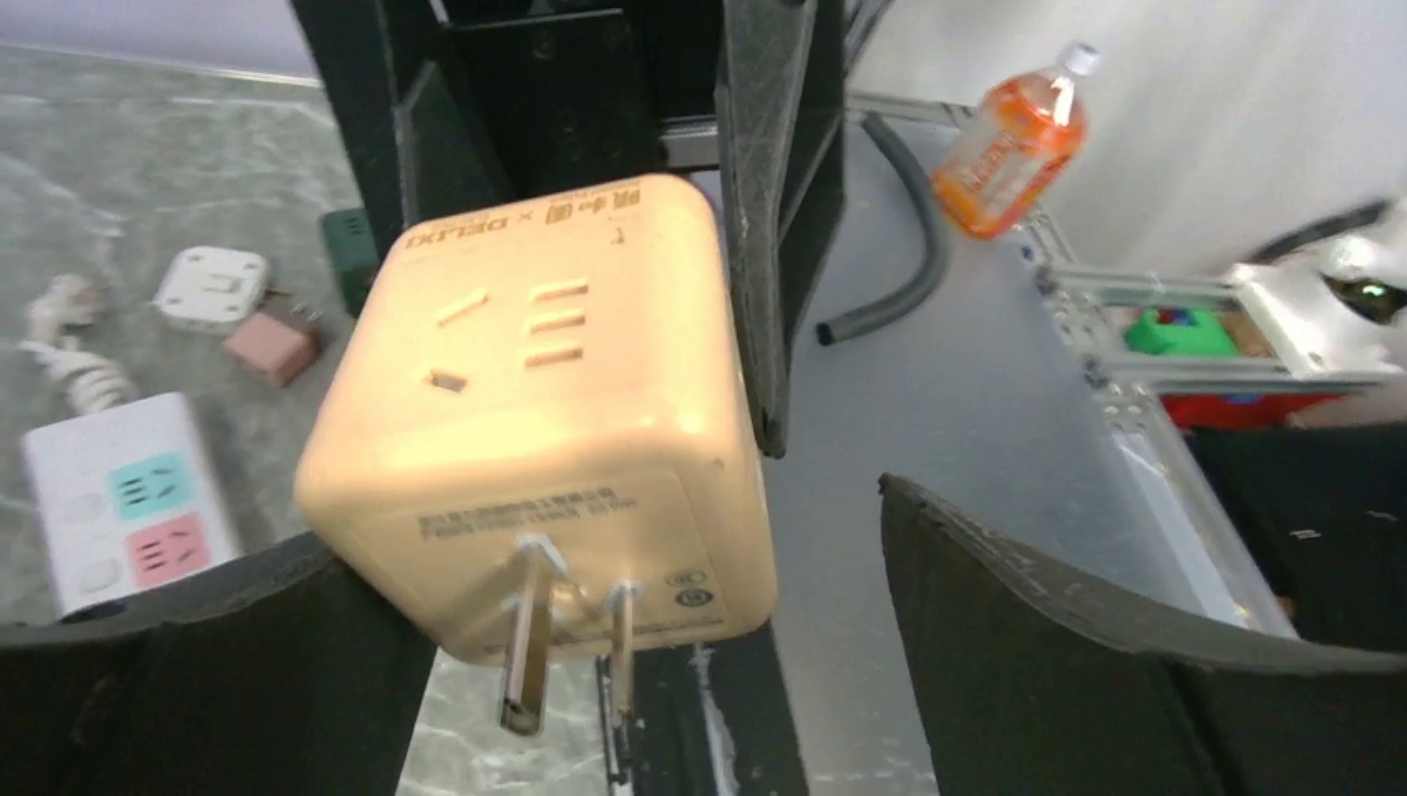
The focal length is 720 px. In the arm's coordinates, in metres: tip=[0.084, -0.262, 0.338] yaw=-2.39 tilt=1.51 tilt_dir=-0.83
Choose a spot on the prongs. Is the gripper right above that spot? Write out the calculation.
Prongs: at (531, 639)
Where the gripper would land: (672, 486)
Gap right in the picture ≈ -0.024 m
Gap up in the picture ≈ -0.045 m
Picture right, in the arm's axes = (cos(yaw), sin(yaw)) = (cos(-2.39), sin(-2.39)) = (-0.731, -0.683)
Picture up, in the arm's axes = (-sin(yaw), cos(yaw)) = (0.683, -0.731)
Move = gap right * picture right + gap up * picture up = -0.024 * (-0.731, -0.683) + (-0.045) * (0.683, -0.731) = (-0.013, 0.049) m
Target = tip + move = (0.084, -0.262) + (-0.013, 0.049) = (0.071, -0.213) m
Distance to move = sqrt((-0.013)^2 + 0.049^2) = 0.051 m
Lined up (within 0.02 m)? 0.051 >= 0.02, so no
